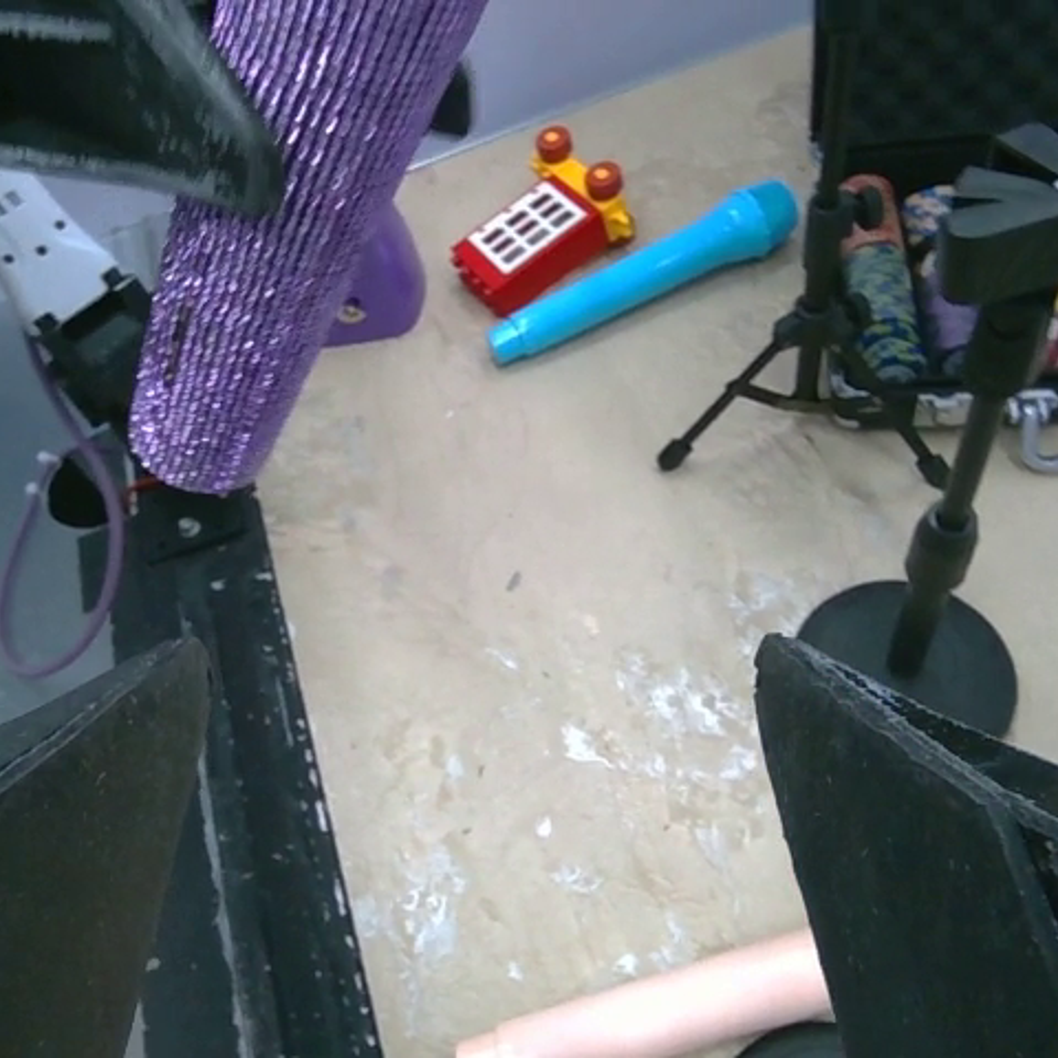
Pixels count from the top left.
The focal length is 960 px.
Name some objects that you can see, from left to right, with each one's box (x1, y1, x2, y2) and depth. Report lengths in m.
blue toy microphone: [487, 181, 798, 366], 0.655 m
black tripod stand: [657, 31, 948, 487], 0.522 m
camouflage fabric roll: [844, 242, 926, 384], 0.565 m
camouflage fabric roll: [899, 185, 954, 253], 0.625 m

